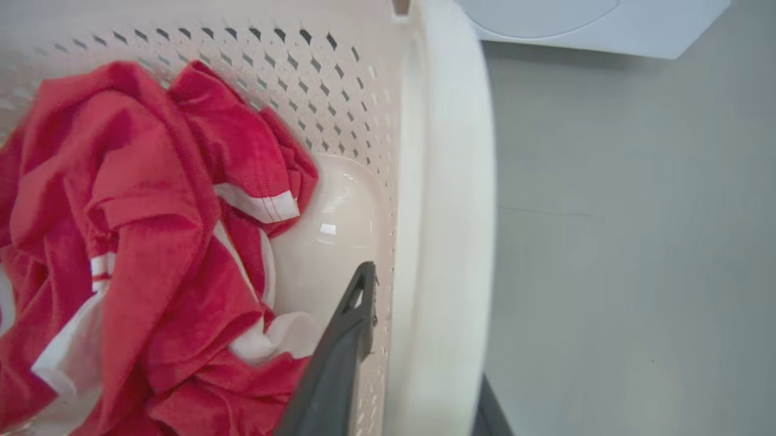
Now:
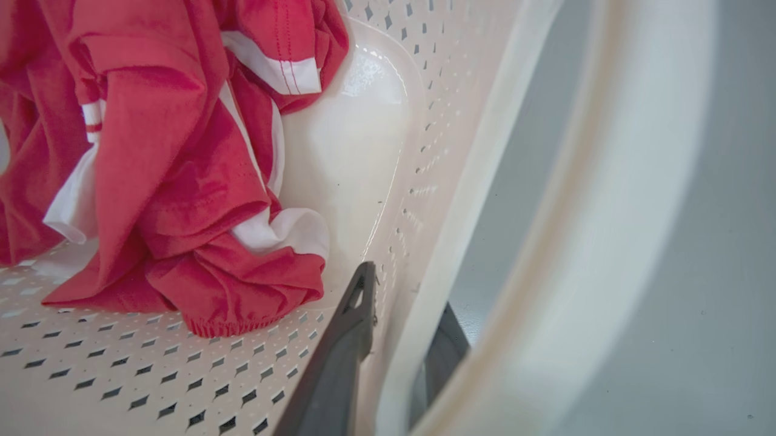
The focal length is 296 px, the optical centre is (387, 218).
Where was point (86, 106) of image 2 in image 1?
[94, 260]
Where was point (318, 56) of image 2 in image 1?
[293, 189]
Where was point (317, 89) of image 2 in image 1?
[296, 214]
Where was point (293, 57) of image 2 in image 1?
[272, 193]
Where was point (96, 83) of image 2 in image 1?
[106, 239]
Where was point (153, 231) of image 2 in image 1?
[155, 361]
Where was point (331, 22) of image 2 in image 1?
[301, 161]
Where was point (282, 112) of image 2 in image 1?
[270, 236]
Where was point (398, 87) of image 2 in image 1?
[364, 196]
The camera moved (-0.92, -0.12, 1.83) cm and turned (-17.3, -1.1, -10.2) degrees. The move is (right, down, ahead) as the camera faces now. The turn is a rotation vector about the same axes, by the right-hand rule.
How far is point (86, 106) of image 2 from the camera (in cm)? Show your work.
Same point in image 1: (94, 260)
Lens distortion: too large to triangulate
Depth by eye ≈ 11.2 cm
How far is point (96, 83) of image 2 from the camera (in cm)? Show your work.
Same point in image 1: (106, 239)
Lens distortion: too large to triangulate
Depth by eye ≈ 10.8 cm
